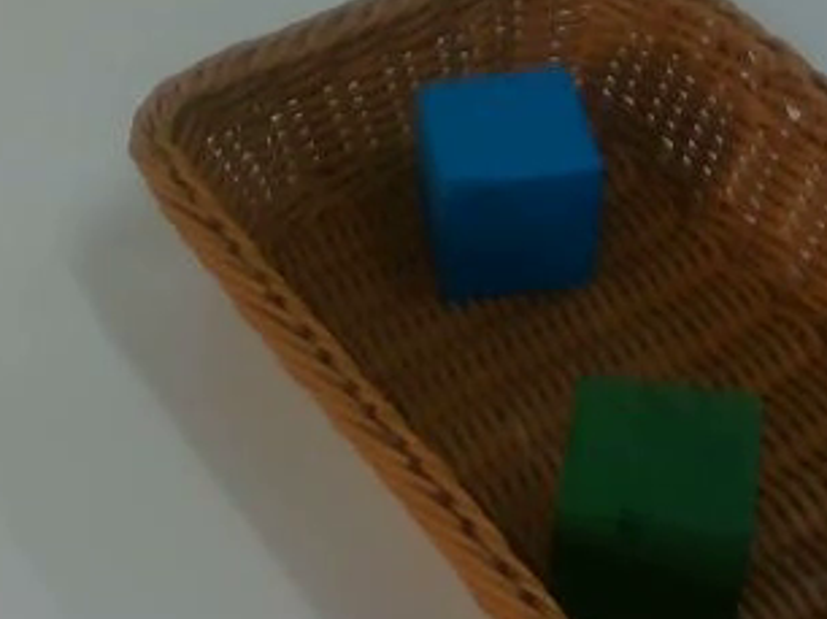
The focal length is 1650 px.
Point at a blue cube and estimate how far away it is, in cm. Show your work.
Pixel: (512, 174)
Edges: (500, 73), (525, 291)
Apparent span = sqrt((525 - 500)^2 + (291 - 73)^2) = 219 px
Real span ≈ 6.9 cm
Depth = focal length * real span / apparent span = 1650 * 6.9 / 219 = 52.0 cm
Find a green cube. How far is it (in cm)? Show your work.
Pixel: (663, 466)
Edges: (557, 501), (753, 523)
Apparent span = sqrt((753 - 557)^2 + (523 - 501)^2) = 197 px
Real span ≈ 4.8 cm
Depth = focal length * real span / apparent span = 1650 * 4.8 / 197 = 40.2 cm
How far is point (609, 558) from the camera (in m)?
0.421
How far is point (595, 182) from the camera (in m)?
0.502
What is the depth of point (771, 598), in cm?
45.6
